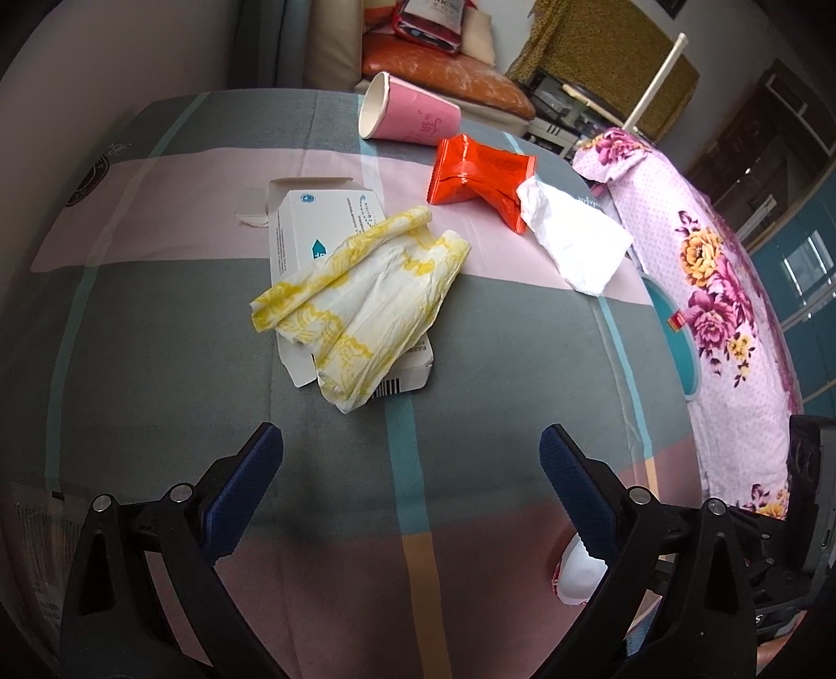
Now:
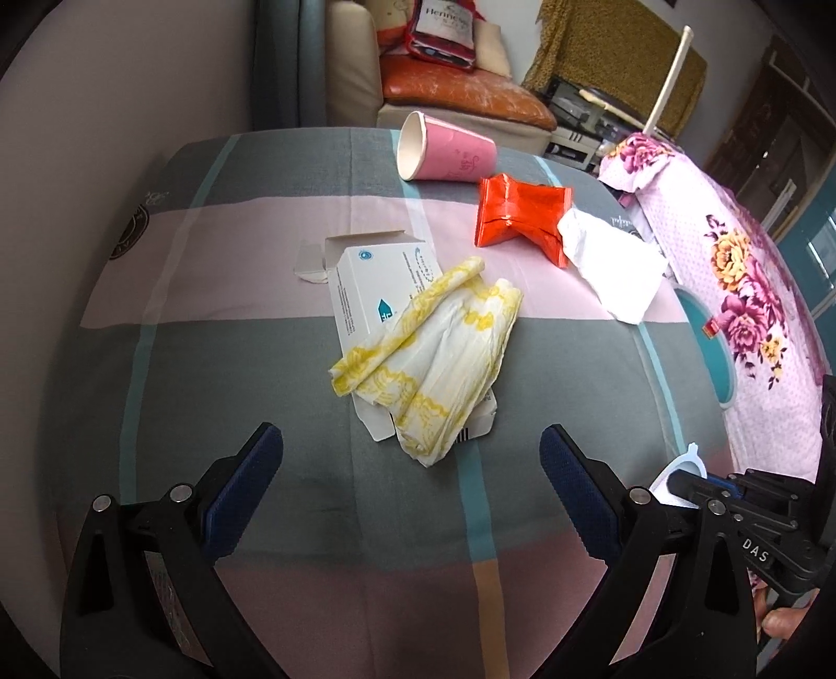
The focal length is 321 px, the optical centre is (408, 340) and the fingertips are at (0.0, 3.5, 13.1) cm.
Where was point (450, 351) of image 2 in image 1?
[383, 294]
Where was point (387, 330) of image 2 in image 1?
[317, 268]
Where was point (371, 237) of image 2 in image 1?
[317, 183]
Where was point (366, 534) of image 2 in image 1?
[280, 492]
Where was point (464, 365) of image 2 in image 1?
[396, 307]
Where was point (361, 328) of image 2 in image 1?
[292, 267]
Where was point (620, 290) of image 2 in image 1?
[580, 259]
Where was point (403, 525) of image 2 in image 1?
[321, 484]
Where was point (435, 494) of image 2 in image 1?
[359, 451]
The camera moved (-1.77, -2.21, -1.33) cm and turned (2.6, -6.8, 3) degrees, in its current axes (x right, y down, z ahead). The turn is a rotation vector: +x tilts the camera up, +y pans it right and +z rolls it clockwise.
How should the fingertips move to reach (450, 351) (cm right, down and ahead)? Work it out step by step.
In image 1: (383, 294)
Lens distortion: small
Without the rotation = (383, 294) rotated by (-2.6, 6.8, -3) degrees = (419, 309)
Shift in y = 309 - 351 = -42 px
Pixels from centre = 309 - 340 = -31 px
Depth = (focal length * move down - pixels from centre * move ahead) / shift = (321 * (-2.21) - (-31) * (-1.33)) / (-42) = (-709.41 - 41.23) / (-42) = -750.64 / (-42) = 17.9 cm
Right of the camera = (x - centre x) * depth / focal length = (450 - 408) * 17.9 / 321 = 2.3 cm
Down from the camera = (y - centre y) * depth / focal length = (351 - 340) * 17.9 / 321 = 0.6 cm
From the fingertips = (right, down, depth) - fingertips = (2.3, 0.6, 17.9) - (0.0, 3.5, 13.1) = (2.3, -2.9, 4.8) cm
Would closing now pinch that exact spot? no
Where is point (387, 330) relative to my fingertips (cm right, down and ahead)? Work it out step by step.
In image 1: (317, 268)
Lens distortion: too large to triangulate
Depth by eye ~ 17.4 cm
Right of the camera = (x - centre x) * depth / focal length = (387 - 408) * 17.4 / 321 = -1.1 cm
Down from the camera = (y - centre y) * depth / focal length = (330 - 340) * 17.4 / 321 = -0.5 cm
From the fingertips = (right, down, depth) - fingertips = (-1.1, -0.5, 17.4) - (0.0, 3.5, 13.1) = (-1.1, -4.0, 4.3) cm
Would closing now pinch that exact spot? no
